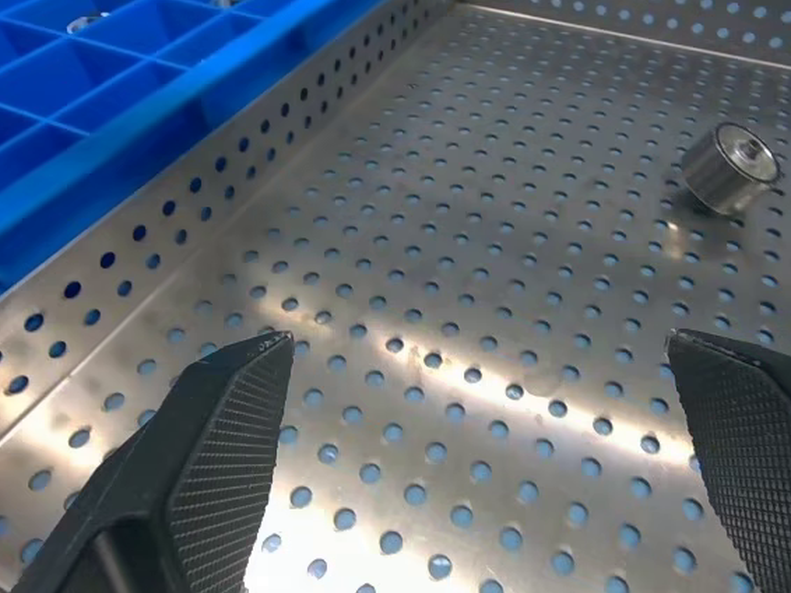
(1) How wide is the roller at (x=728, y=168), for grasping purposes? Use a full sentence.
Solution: Side to side, the width of the roller at (x=728, y=168) is about 4 centimeters.
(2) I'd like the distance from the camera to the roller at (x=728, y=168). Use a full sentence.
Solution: From where the picture was taken, the roller at (x=728, y=168) is about 26 centimeters away.
